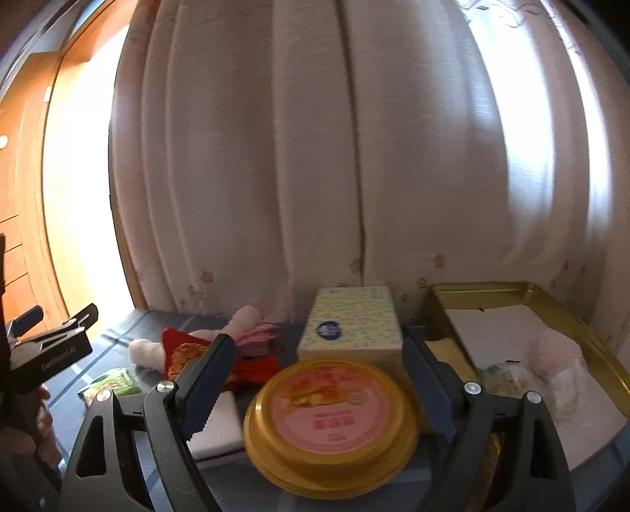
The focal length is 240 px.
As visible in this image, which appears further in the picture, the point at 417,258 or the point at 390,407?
the point at 417,258

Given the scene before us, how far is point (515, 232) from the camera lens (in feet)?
0.798

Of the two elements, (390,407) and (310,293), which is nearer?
(390,407)

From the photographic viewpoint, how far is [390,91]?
20.0 cm

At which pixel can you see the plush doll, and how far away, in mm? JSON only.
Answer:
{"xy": [197, 347], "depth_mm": 189}

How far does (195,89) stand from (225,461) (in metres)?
0.360

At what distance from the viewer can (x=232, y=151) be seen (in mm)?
240

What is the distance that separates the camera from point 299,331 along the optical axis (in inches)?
12.03

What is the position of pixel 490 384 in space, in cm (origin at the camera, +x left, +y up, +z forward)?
(-14.4, -9.4, 14.9)

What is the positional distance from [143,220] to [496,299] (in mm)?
541

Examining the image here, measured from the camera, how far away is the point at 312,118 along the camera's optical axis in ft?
0.721

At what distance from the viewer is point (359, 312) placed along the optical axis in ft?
0.805

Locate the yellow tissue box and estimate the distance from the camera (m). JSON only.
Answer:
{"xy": [351, 327], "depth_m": 0.223}

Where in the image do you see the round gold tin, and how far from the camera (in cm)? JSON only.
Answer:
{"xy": [331, 425], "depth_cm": 12.5}

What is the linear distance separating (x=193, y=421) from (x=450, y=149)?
12.12 inches

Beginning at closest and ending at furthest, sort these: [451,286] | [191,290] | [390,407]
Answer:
[390,407] < [451,286] < [191,290]

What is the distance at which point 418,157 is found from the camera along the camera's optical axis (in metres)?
0.230

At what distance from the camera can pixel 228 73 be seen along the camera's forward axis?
0.195 metres

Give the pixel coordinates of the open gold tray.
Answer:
(583, 335)

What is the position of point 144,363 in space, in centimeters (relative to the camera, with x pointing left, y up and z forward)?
(20.4, -10.7, 21.6)

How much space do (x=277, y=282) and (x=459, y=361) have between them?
23.7 centimetres
